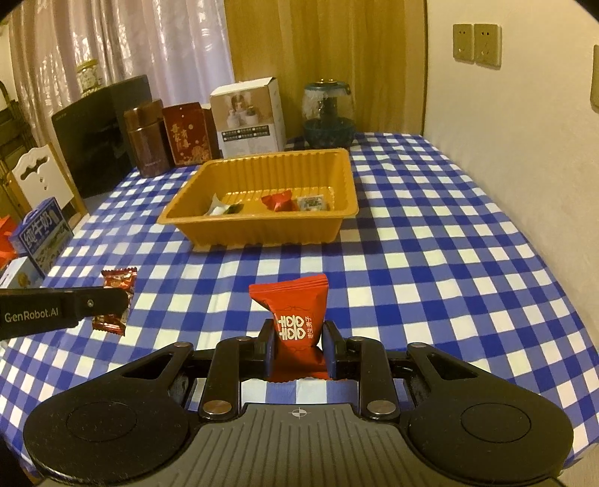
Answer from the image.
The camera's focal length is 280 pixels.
In this image, the depth of the spot at pixel (464, 183) is roughly four hundred seventy-three millimetres.
In this image, the depth of the spot at pixel (325, 122) is roughly five hundred seventy-two millimetres.
In this image, the depth of the orange plastic tray near (261, 228) is roughly three hundred sixty millimetres.
In this image, the depth of the bright red snack packet near (295, 314) is roughly one hundred thirty-four millimetres.
In this image, the depth of the spot at pixel (217, 292) is roughly three hundred thirty-five millimetres.
